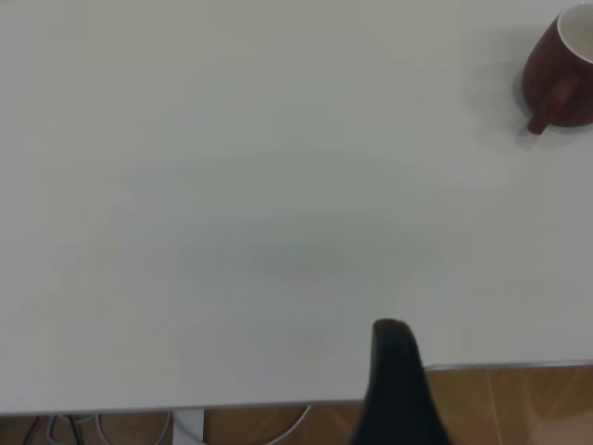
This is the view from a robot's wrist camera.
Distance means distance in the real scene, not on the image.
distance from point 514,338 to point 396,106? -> 246 millimetres
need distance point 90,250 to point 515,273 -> 368 millimetres
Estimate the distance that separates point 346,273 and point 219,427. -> 759 millimetres
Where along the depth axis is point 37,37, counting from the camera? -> 594 millimetres
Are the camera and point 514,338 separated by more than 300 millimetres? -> yes
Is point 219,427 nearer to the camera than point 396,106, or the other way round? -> point 396,106
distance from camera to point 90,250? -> 496 millimetres
